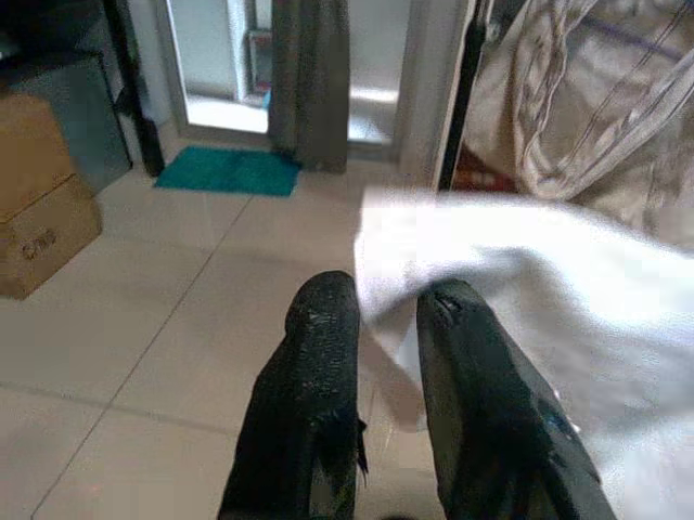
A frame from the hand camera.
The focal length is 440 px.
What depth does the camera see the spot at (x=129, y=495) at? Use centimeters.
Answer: I'd estimate 80.7cm.
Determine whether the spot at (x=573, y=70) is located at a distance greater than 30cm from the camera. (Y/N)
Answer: Y.
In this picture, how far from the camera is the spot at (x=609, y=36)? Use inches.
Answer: About 25.2in from the camera.
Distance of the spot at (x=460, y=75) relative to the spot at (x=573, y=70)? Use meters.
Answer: Best guess: 0.198m.
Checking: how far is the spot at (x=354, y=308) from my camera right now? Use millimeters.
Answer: Somewhere near 77mm.
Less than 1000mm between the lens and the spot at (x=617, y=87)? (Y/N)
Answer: Y.
